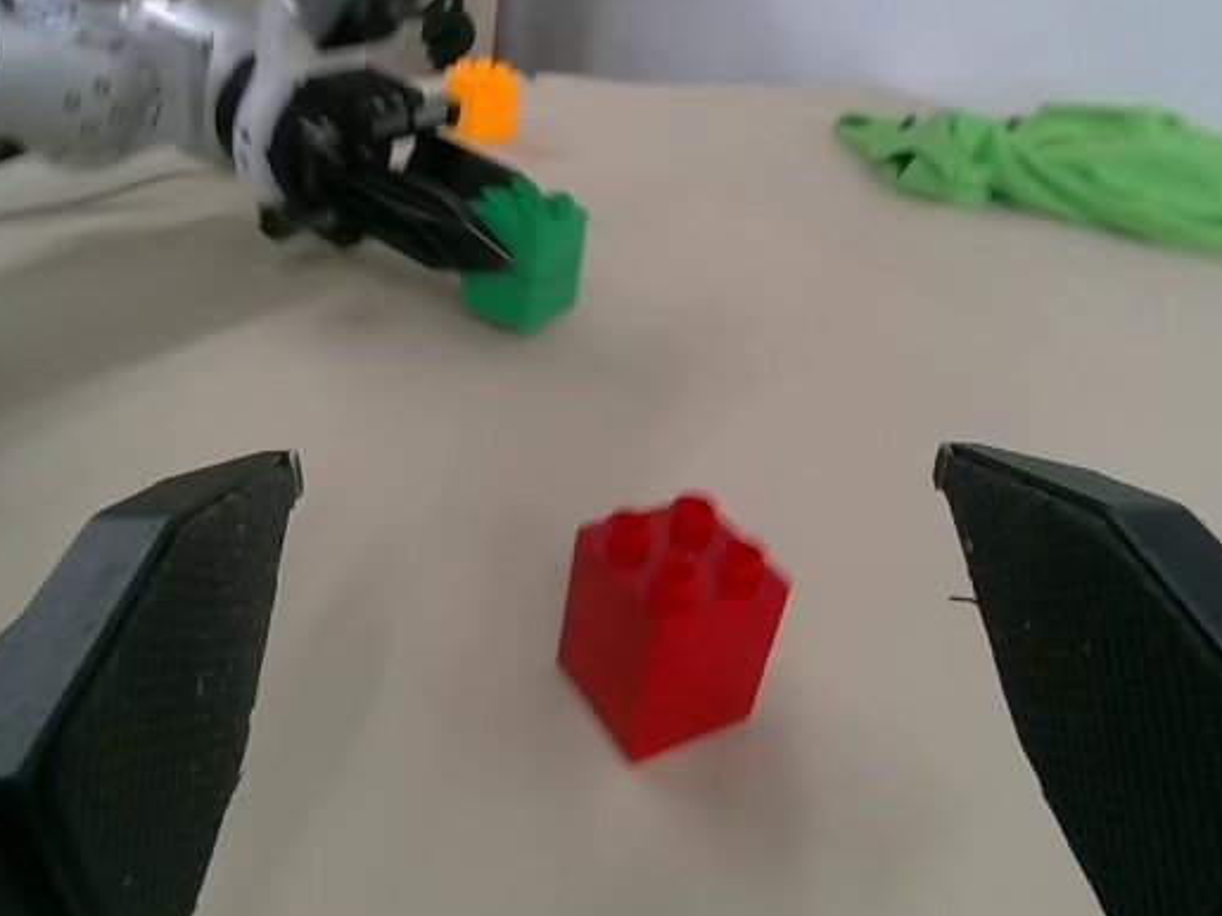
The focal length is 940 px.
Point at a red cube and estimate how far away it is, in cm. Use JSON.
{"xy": [675, 599], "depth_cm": 16.7}
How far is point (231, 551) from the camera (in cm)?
8.1
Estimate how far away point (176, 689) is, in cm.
7.0
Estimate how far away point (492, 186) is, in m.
0.343
